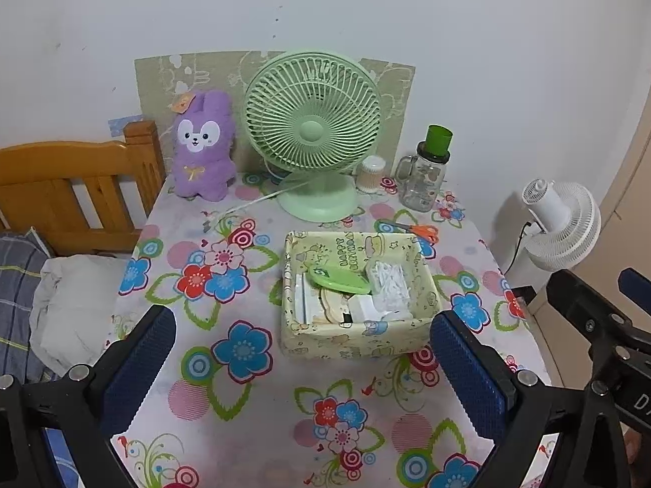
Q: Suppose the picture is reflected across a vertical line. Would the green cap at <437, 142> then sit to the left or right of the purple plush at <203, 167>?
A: Left
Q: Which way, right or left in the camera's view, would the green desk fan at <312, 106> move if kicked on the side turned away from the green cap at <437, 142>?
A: Right
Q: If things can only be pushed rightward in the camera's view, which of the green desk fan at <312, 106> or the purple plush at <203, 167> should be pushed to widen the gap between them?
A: The green desk fan
